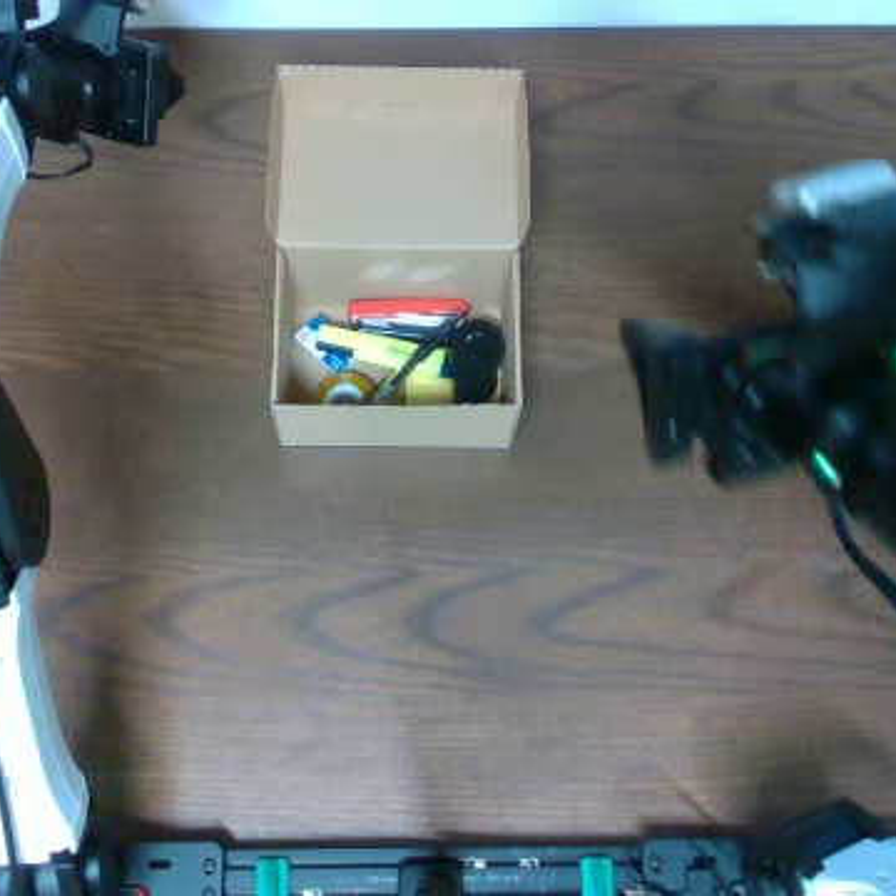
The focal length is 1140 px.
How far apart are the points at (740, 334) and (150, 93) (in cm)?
47.0
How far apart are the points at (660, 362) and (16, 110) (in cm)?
39.0
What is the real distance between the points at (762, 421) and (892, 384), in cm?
9.8
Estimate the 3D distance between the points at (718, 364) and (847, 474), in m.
0.068
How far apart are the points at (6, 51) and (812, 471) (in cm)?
48.0
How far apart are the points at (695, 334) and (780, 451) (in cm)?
6.7
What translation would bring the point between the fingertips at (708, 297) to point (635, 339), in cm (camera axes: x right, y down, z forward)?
-4.0, 2.3, -1.9
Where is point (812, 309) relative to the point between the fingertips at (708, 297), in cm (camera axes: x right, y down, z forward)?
5.1, 0.7, -0.4
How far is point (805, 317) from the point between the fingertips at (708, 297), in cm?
8.8
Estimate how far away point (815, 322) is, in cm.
48.0
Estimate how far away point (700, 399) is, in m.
0.495
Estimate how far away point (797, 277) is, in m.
0.567
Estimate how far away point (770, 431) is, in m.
0.491
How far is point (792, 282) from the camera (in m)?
0.572
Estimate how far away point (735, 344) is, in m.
0.473
